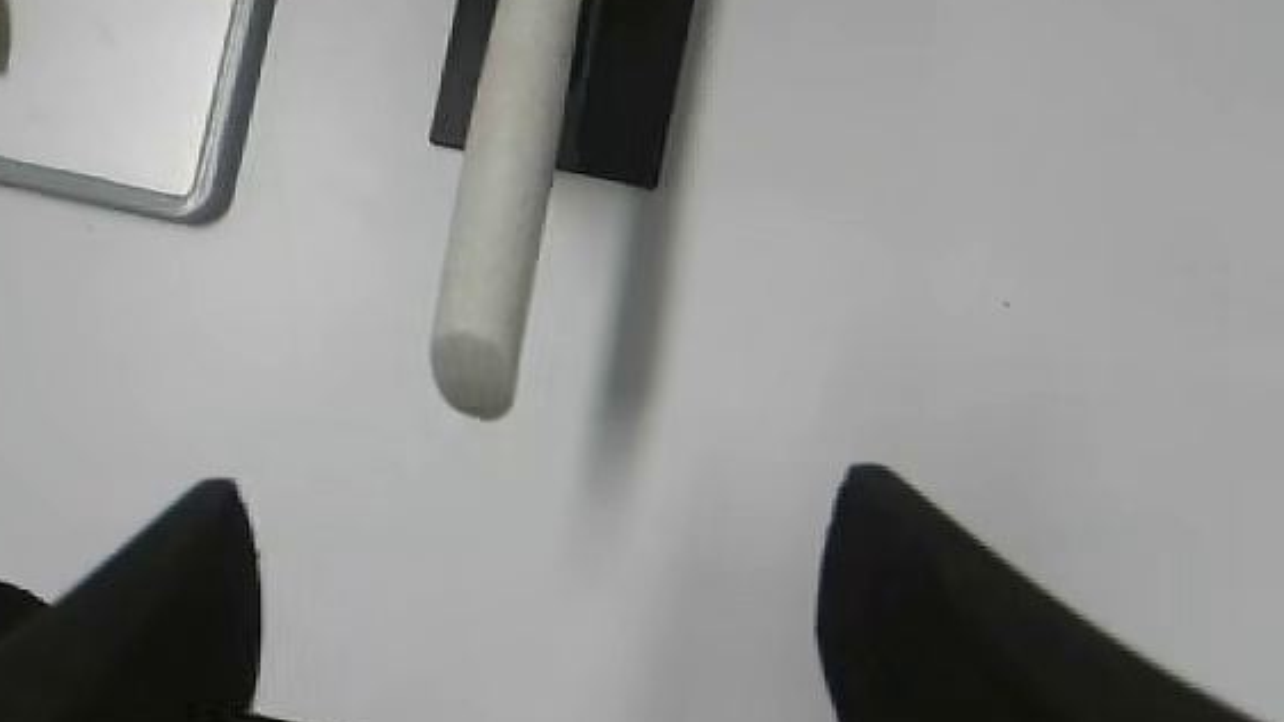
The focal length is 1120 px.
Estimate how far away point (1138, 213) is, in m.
0.378
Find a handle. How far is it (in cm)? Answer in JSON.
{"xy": [515, 131], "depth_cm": 23.3}
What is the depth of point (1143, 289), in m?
0.377
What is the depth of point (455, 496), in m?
0.376
